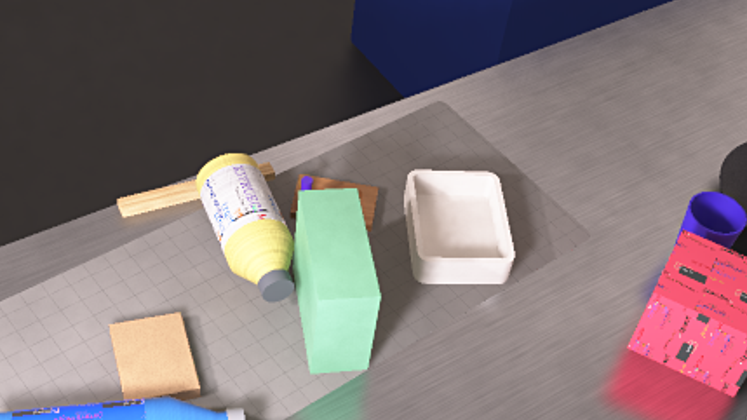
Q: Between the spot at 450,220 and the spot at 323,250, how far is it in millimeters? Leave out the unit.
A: 216
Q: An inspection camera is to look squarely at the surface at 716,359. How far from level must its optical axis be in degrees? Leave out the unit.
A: 0
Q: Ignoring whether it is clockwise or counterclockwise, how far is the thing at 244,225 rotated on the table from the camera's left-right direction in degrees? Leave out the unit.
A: 68
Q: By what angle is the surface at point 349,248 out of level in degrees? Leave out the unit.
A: 0
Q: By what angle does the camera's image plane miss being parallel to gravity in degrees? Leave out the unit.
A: 46
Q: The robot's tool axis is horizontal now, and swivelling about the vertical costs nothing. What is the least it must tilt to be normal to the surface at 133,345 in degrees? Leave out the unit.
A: 90
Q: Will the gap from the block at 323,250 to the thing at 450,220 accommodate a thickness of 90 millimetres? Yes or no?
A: no
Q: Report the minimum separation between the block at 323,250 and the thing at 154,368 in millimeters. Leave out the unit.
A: 97
